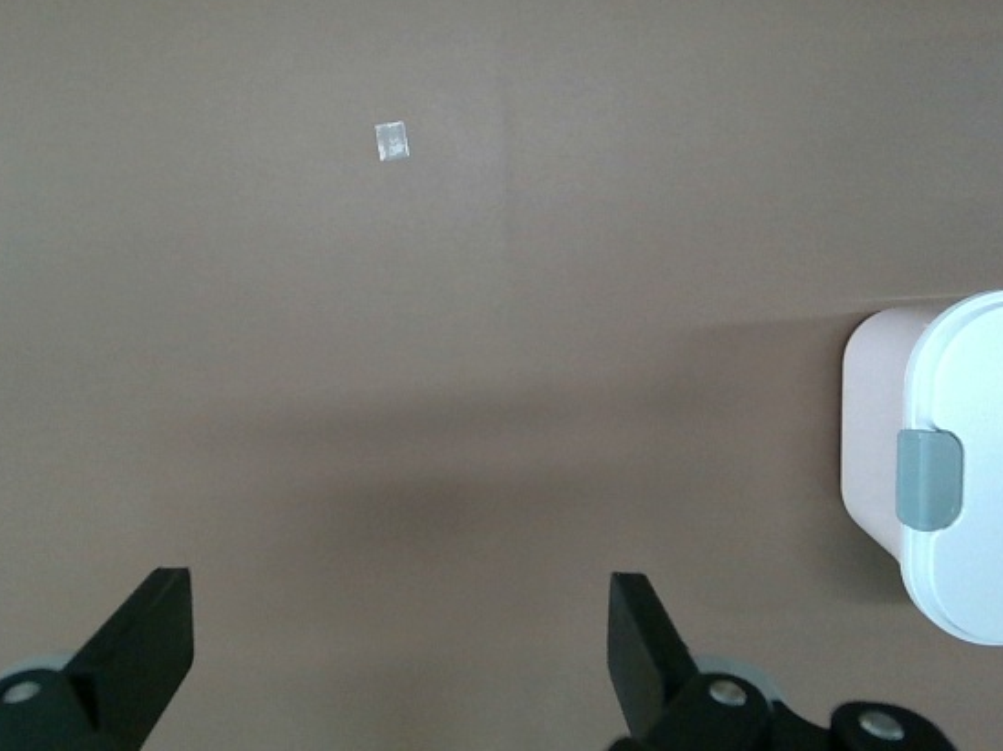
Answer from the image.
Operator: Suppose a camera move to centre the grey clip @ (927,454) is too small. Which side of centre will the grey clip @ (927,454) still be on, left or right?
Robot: right
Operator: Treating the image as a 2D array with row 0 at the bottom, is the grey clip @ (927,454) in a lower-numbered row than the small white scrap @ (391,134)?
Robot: yes
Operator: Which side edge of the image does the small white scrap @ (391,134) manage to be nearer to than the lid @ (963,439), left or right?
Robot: left
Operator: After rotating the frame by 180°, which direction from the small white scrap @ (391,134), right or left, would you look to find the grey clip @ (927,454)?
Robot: left
